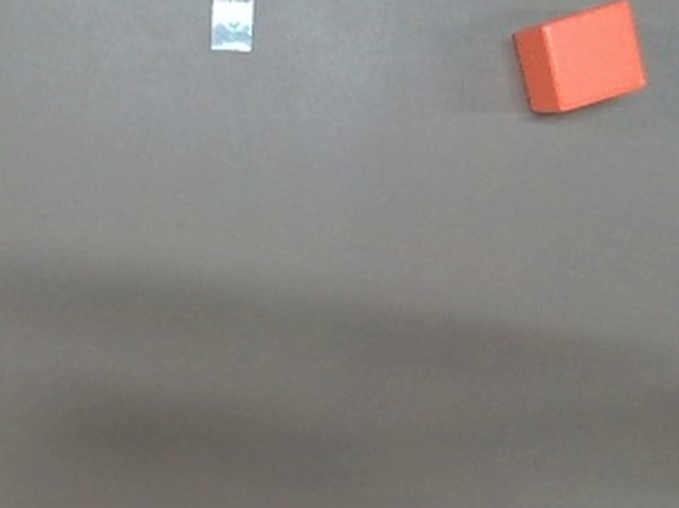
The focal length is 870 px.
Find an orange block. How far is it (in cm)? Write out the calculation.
Position in the image: (581, 61)
Endpoints: (569, 16), (593, 103)
Apparent span = √((593 − 569)² + (103 − 16)²) = 90 px
Actual span ≈ 4.8 cm
Distance from the camera = focal length × actual span ÷ apparent span = 870 × 4.8 ÷ 90 = 46.4 cm
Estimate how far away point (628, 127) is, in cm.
52.8
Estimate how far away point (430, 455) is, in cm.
56.6
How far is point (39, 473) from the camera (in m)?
0.571
